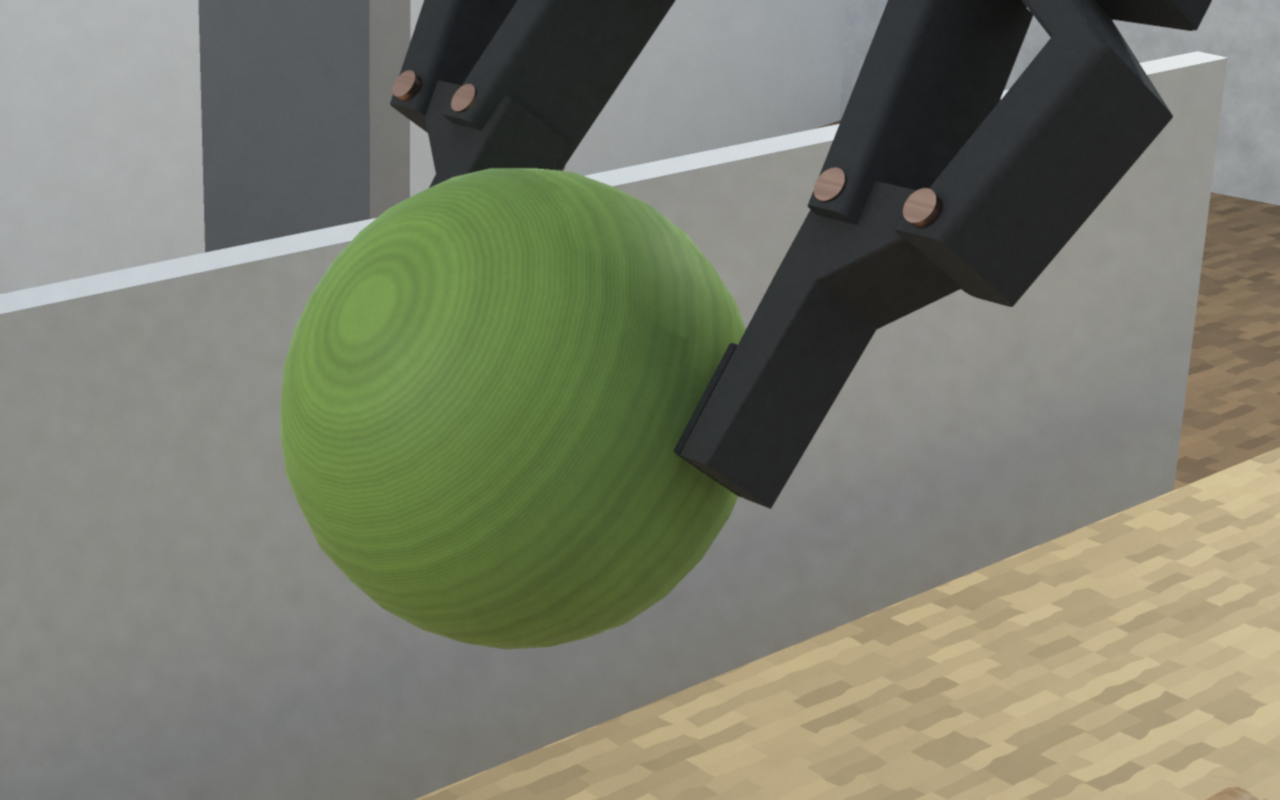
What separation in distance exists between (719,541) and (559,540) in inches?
34.29

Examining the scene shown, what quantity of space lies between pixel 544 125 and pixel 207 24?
237.4 cm

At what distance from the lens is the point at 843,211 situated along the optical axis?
0.935 feet

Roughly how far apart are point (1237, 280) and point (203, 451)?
3161 millimetres

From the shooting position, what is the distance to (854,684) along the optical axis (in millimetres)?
1039

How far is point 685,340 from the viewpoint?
0.292 metres

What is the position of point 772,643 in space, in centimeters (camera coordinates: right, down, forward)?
(6.7, 12.3, 120.7)

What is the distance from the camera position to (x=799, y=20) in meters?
4.587

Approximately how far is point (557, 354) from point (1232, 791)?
0.687m

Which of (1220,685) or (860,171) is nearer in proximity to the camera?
(860,171)

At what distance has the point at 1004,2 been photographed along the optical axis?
0.987 ft

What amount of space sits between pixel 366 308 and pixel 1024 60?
4.353 m

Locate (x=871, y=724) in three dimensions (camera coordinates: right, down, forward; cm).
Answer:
(9.7, 13.7, 100.4)

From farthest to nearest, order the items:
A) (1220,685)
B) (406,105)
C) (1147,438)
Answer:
1. (1147,438)
2. (1220,685)
3. (406,105)

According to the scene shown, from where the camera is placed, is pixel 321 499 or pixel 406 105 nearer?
pixel 321 499

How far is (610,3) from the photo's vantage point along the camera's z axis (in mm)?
347

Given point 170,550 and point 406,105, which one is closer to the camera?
point 406,105

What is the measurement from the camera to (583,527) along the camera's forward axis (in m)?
0.287

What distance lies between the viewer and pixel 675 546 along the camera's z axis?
0.974ft

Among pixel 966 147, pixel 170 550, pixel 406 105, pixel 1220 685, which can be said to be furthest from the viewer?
pixel 1220 685

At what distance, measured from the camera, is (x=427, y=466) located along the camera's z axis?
0.285m

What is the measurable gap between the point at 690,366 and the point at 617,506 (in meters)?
0.020

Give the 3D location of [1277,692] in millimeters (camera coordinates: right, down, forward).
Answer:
(280, 128, 1047)
